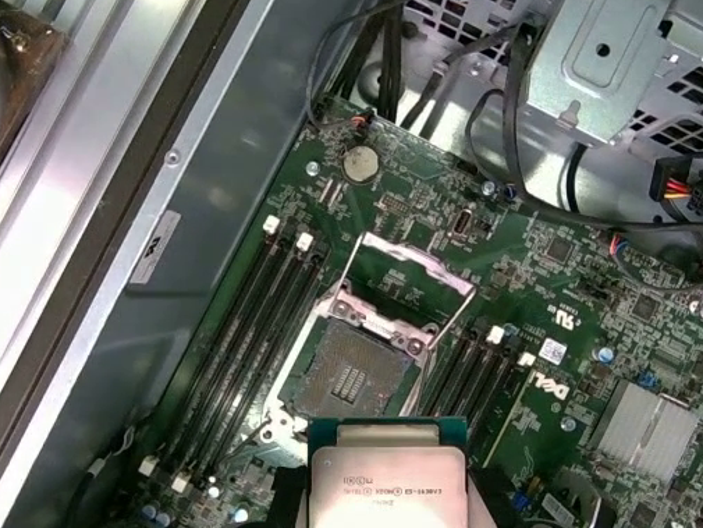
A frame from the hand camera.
Relative to the camera, the spot at pixel (x=464, y=9) sits at a depth of 0.291 m.
The depth of the cpu at (x=387, y=516) is 0.144 m.
Of the spot at pixel (x=671, y=513) and the spot at pixel (x=81, y=449), the camera is closer to the spot at pixel (x=81, y=449).
From where the picture was taken, the spot at pixel (x=540, y=166) is about 0.330 m away.
The spot at pixel (x=93, y=467) sits 0.268 m from the camera.
The scene depth at the spot at pixel (x=318, y=151) is 0.319 m.
The z-distance from the camera to the spot at pixel (x=540, y=244) is 0.314 m.
Measured point to point, the spot at pixel (x=464, y=9) and the cpu at (x=387, y=516) are 0.254 m apart.
